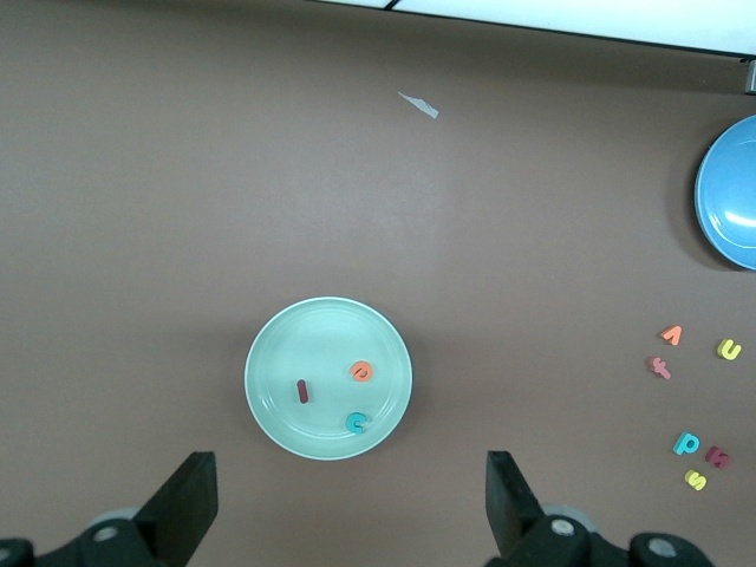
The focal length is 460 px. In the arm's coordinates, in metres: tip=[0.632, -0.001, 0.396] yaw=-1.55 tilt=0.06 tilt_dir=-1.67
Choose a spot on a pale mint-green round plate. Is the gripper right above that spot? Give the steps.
Pale mint-green round plate: at (313, 341)
Where the gripper would land: (353, 309)
Gap right in the picture ~ -0.049 m
Gap up in the picture ~ -0.039 m
Picture right, in the arm's axes = (cos(yaw), sin(yaw)) = (cos(-1.55), sin(-1.55)) = (0.021, -1.000)
Picture up, in the arm's axes = (-sin(yaw), cos(yaw)) = (1.000, 0.021)
Move = gap right * picture right + gap up * picture up = -0.049 * (0.021, -1.000) + (-0.039) * (1.000, 0.021) = (-0.040, 0.048) m
New position = tip + move = (0.632, -0.001) + (-0.040, 0.048) = (0.592, 0.047) m
Length of the move = sqrt((-0.040)**2 + 0.048**2) = 0.062 m
Lined up (within 0.02 m)? 0.062 >= 0.02, so no
